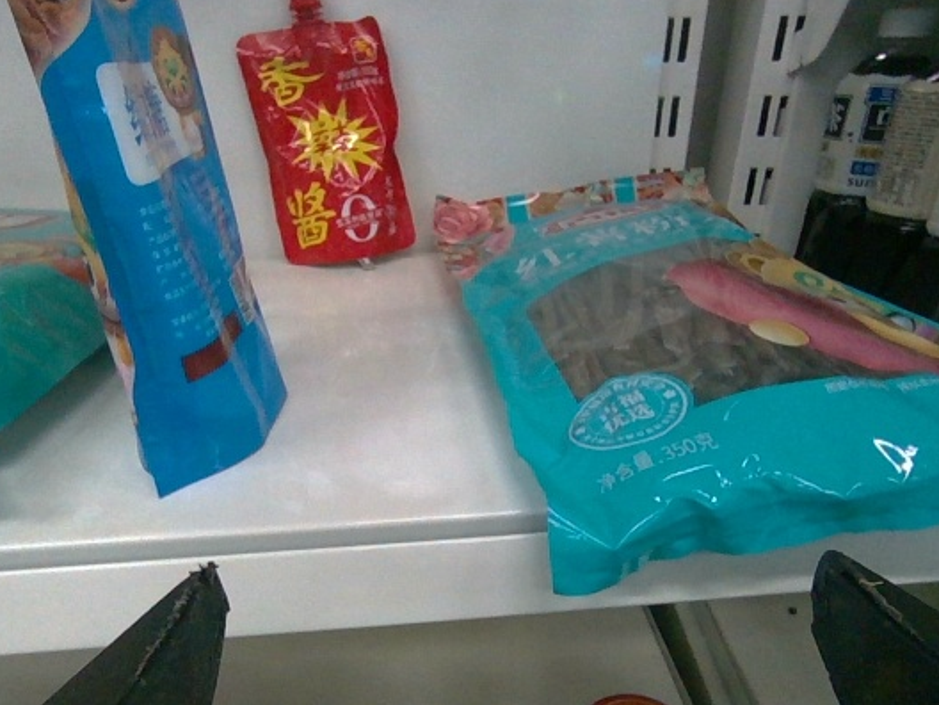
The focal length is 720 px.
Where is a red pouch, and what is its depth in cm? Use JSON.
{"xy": [324, 146], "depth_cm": 47.5}
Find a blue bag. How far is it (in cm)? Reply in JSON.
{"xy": [157, 226], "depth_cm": 22.1}
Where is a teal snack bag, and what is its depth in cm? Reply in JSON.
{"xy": [719, 387], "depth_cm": 24.6}
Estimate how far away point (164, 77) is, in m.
0.252
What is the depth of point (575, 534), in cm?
21.1
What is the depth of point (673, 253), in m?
0.351
